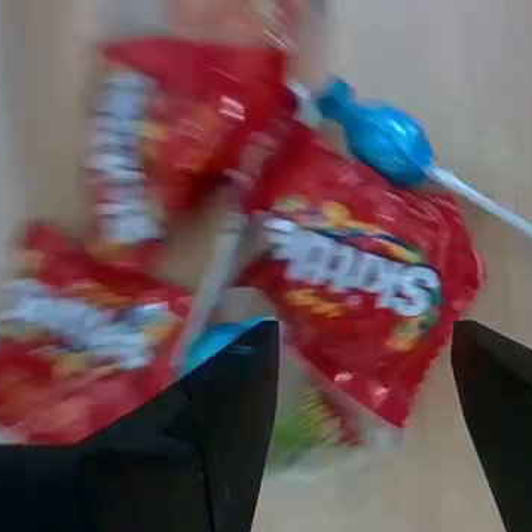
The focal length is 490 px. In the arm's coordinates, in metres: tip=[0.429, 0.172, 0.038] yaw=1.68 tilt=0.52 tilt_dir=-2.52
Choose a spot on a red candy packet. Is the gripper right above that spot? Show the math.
Red candy packet: at (369, 274)
Spot straight below the gripper: (396, 337)
Offset right in the picture: about -0.007 m
Offset up in the picture: about 0.018 m
Picture right, in the arm's axes = (cos(yaw), sin(yaw)) = (cos(1.68), sin(1.68)) = (-0.109, 0.994)
Picture up, in the arm's axes = (-sin(yaw), cos(yaw)) = (-0.994, -0.109)
Move = offset right * picture right + offset up * picture up = -0.007 * (-0.109, 0.994) + 0.018 * (-0.994, -0.109) = (-0.017, -0.009) m
Goal = tip + move = (0.429, 0.172) + (-0.017, -0.009) = (0.412, 0.163) m
Distance to move = sqrt((-0.017)^2 + (-0.009)^2) = 0.019 m
Lined up (within 0.02 m)? 0.019 < 0.02, so yes
